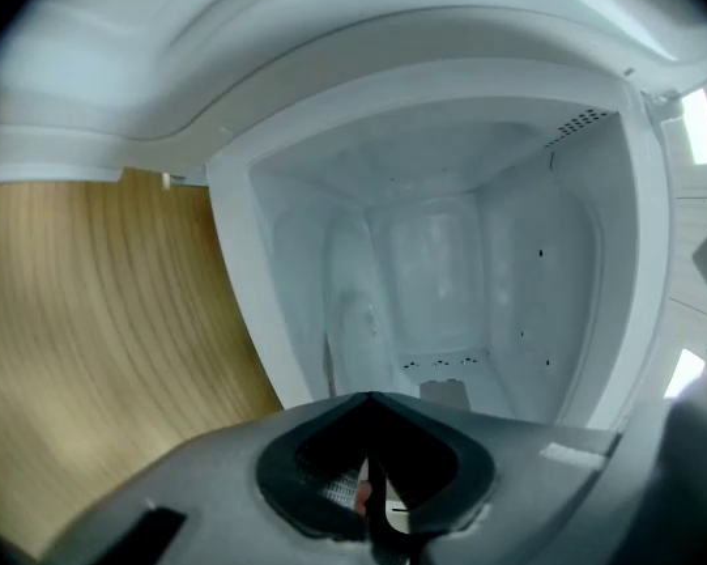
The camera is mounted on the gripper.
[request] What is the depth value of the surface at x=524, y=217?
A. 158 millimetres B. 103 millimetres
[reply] A.
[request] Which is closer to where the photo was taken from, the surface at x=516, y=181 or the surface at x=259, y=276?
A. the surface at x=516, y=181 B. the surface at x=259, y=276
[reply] B.
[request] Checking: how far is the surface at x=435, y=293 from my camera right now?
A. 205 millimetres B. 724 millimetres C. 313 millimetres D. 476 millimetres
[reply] C.
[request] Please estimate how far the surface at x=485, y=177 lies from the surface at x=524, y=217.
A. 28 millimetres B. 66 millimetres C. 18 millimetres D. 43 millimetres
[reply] B.
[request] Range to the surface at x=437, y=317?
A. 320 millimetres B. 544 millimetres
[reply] A.
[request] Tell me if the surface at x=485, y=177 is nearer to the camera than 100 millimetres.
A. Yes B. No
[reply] B.
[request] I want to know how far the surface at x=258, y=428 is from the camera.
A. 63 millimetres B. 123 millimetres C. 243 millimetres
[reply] A.
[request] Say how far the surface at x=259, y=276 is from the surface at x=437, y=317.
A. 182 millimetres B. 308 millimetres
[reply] B.
